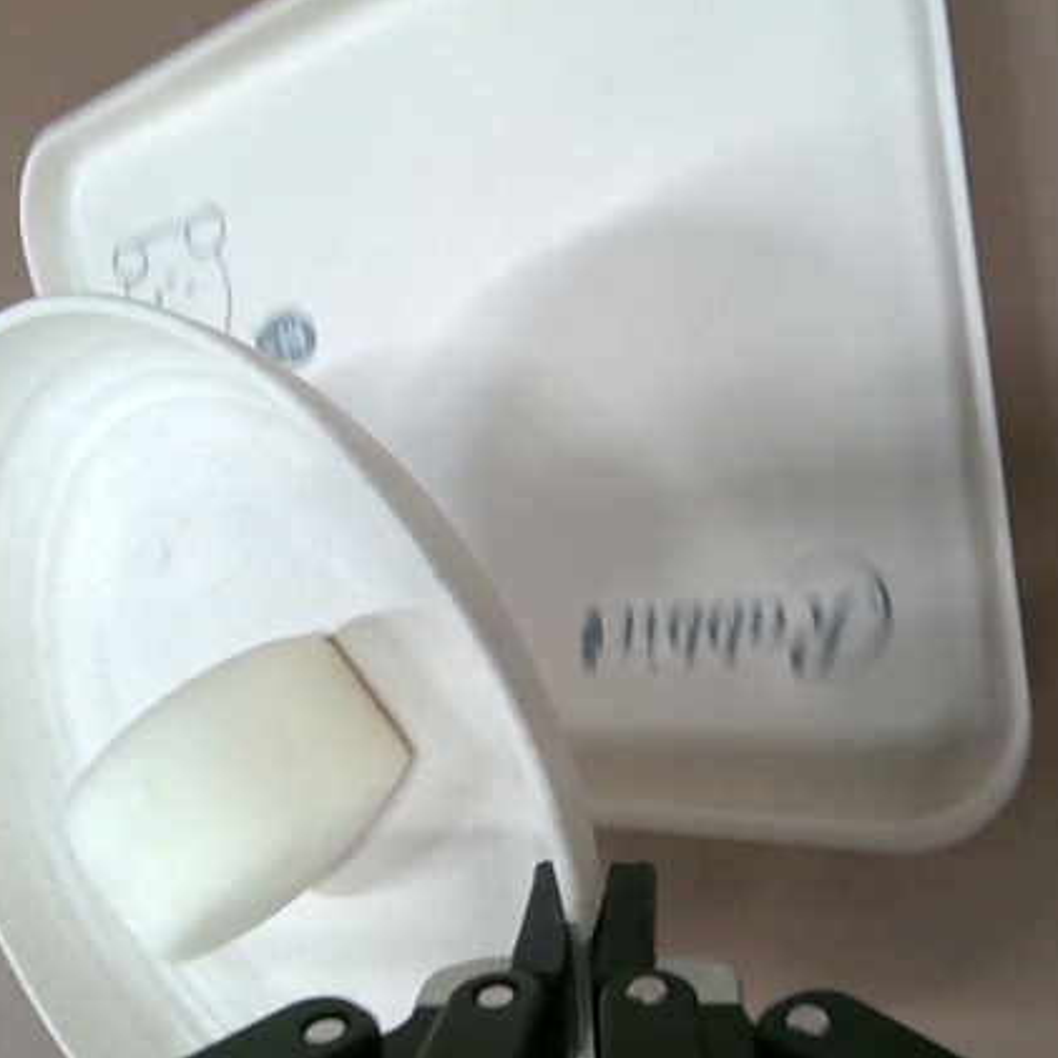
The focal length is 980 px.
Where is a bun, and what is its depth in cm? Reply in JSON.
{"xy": [229, 800], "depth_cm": 18.2}
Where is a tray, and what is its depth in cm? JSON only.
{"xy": [679, 280], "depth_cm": 22.1}
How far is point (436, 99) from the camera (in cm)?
24.3
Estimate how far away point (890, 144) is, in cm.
19.2
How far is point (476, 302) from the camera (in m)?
0.251
